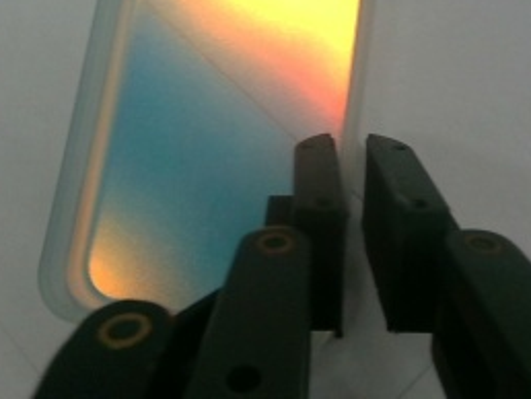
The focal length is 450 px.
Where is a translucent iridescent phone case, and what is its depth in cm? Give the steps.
Location: (219, 75)
Edge pixels: (81, 83), (349, 141)
Size in the image = √((349 - 81)² + (141 - 83)²) = 274 px
Actual size ≈ 7.9 cm
Depth = focal length × actual size / size in the image = 450 × 7.9 / 274 = 13.0 cm
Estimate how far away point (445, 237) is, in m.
0.07
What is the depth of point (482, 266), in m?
0.06
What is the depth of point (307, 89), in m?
0.12
